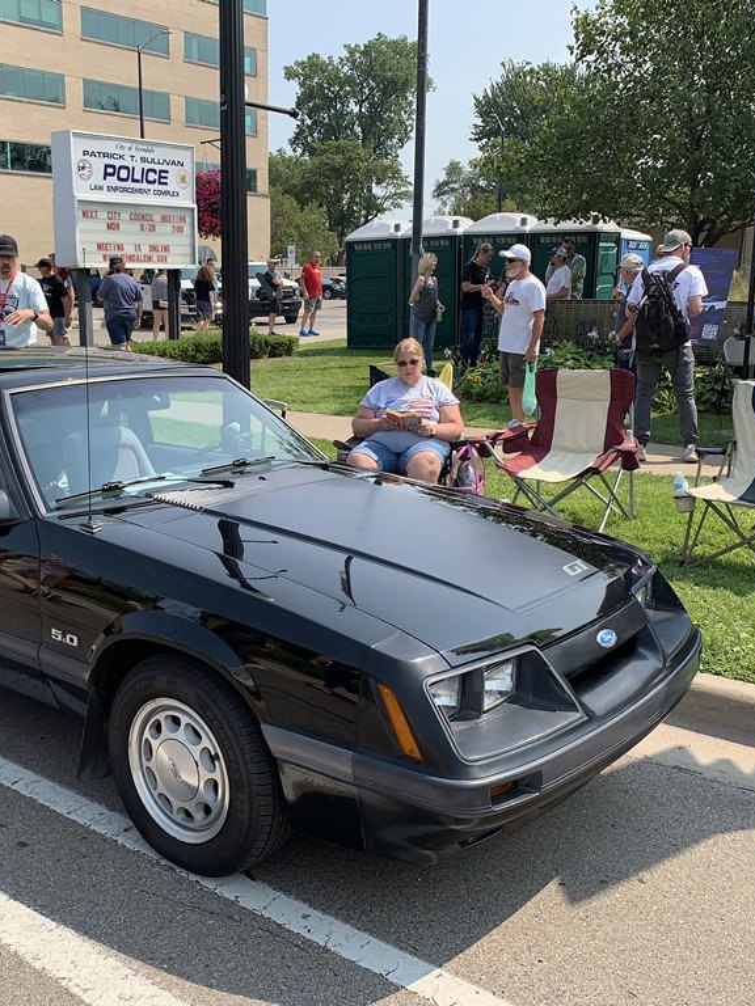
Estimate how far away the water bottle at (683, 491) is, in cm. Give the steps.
Edge pixels: (678, 473), (687, 514)
Physical size ≈ 22.7 cm
Size in pixels = sqrt((687 - 678)^2 + (514 - 473)^2) = 42 px
Focal length ≈ 990 px
Distance from the camera = focal length * physical size / size in pixels = 990 * 22.7 / 42 = 535.1 cm
